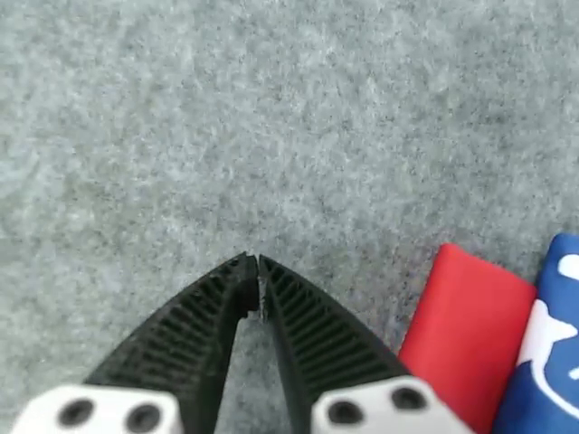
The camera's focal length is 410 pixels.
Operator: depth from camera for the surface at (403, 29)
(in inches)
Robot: 5.8 inches.
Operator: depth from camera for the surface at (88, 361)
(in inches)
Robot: 5.2 inches.
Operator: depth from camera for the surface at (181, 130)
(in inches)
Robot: 5.4 inches.
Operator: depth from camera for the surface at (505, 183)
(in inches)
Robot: 6.1 inches.
